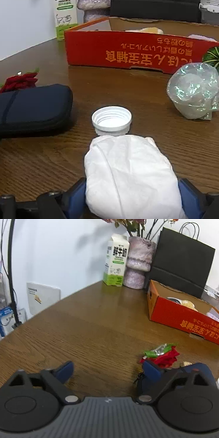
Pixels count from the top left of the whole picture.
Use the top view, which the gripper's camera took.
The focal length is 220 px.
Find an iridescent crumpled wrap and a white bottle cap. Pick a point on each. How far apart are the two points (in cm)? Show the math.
Iridescent crumpled wrap: pixel (194, 92), depth ≈ 22.4 cm
White bottle cap: pixel (112, 120), depth ≈ 21.9 cm
Difference in the image plane ≈ 9.1 cm
Depth difference = 22.4 - 21.9 = 0.5 cm
Total distance = √(difference in the image plane² + depth difference²) = √(9.1² + 0.5²) = 9.1 cm
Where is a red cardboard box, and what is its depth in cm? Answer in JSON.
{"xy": [154, 57], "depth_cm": 36.0}
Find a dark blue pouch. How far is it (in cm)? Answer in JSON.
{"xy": [19, 110], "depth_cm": 21.5}
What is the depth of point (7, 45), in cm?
96.2
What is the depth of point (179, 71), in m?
0.241
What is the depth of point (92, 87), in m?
0.327
